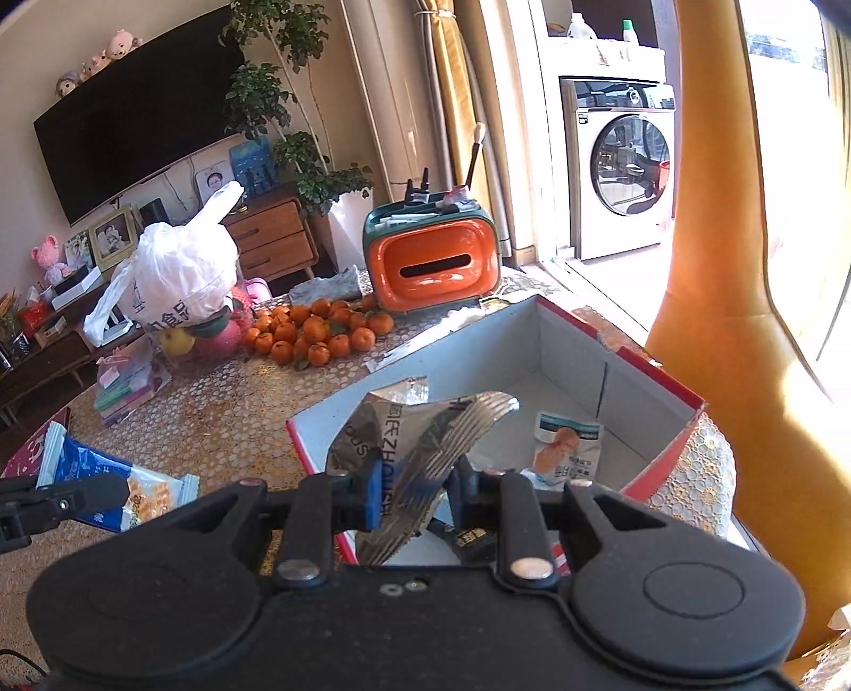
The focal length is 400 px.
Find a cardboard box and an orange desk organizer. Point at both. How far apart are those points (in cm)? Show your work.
Cardboard box: pixel (533, 351), depth ≈ 43.2 cm
Orange desk organizer: pixel (439, 260), depth ≈ 53.8 cm
Gap in the image plane ≈ 16.4 cm
Depth gap = 53.8 − 43.2 = 10.6 cm
Straight-line distance = √(gap in the image plane² + depth gap²) = √(16.4² + 10.6²) = 19.5 cm
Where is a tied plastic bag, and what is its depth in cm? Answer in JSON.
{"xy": [178, 277], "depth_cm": 50.0}
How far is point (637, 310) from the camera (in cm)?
135.2
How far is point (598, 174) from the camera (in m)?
1.40
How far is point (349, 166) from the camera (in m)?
1.63
